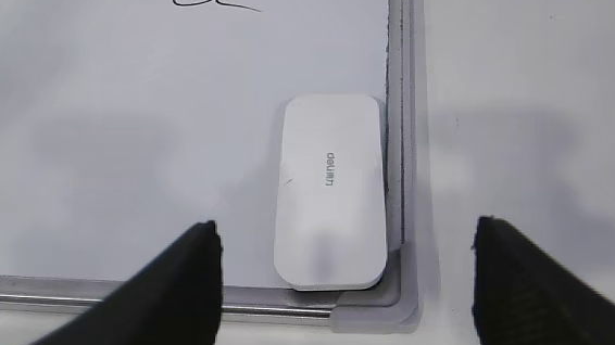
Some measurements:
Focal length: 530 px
whats the distance gripper tips -> the eraser @ (x=329, y=190)
I need it in centimetres. Format: JSON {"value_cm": 21.0}
